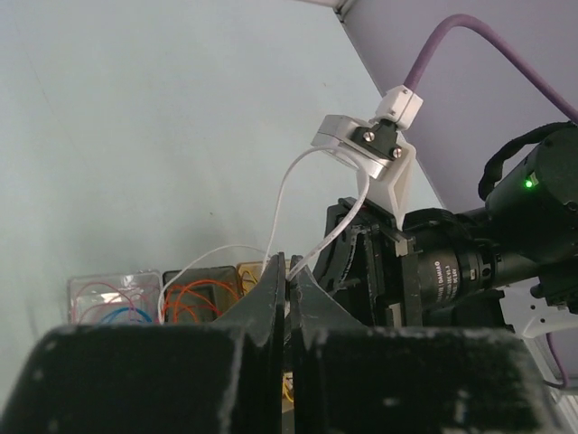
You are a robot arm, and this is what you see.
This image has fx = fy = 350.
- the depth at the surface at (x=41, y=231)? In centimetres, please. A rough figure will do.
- 36 cm.
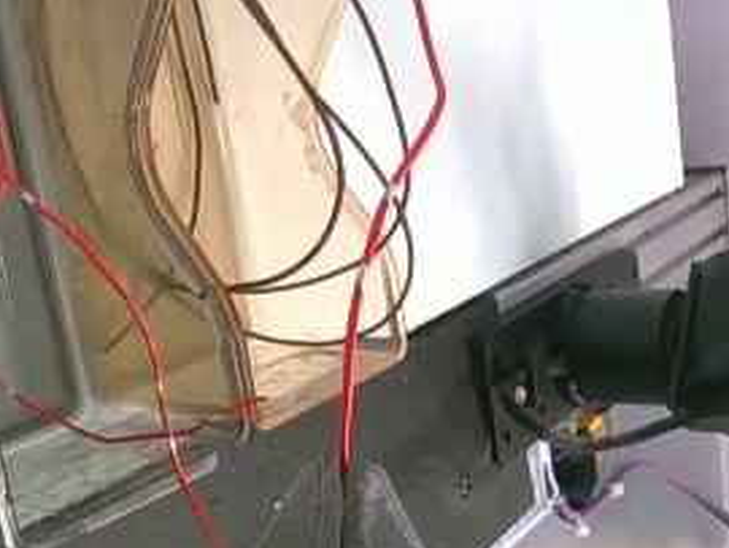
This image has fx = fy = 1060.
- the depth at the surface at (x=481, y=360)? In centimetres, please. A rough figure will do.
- 51 cm.
